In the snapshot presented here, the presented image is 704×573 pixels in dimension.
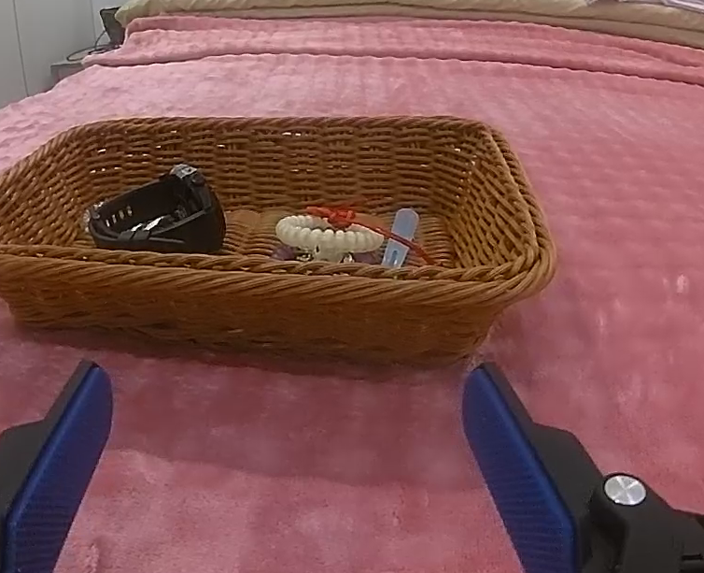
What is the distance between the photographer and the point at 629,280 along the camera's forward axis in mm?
307

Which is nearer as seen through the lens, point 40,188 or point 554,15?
point 40,188

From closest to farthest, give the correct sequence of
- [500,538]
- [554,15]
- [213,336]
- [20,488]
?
[20,488] → [500,538] → [213,336] → [554,15]

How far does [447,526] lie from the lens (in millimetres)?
180

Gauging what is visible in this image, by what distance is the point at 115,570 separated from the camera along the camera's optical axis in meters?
0.159

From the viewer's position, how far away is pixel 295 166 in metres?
0.358

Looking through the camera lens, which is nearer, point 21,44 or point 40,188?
point 40,188

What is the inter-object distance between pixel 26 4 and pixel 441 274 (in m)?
1.850

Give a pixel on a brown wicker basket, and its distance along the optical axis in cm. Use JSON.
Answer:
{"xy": [519, 222], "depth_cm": 24.0}

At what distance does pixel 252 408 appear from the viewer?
22.8 centimetres

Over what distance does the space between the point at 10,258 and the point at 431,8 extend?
1044 millimetres

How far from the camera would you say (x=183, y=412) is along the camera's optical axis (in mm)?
224

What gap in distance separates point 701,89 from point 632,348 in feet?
2.634

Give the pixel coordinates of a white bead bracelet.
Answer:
(328, 236)

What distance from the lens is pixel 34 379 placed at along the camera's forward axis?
234 millimetres

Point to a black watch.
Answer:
(160, 222)

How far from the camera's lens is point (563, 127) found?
21.99 inches

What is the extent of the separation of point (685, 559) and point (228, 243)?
0.291 m

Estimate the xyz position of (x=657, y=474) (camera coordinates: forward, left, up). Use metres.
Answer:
(0.191, -0.118, -0.074)

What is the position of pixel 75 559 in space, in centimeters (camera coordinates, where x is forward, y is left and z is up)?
(16.0, 8.8, -9.3)
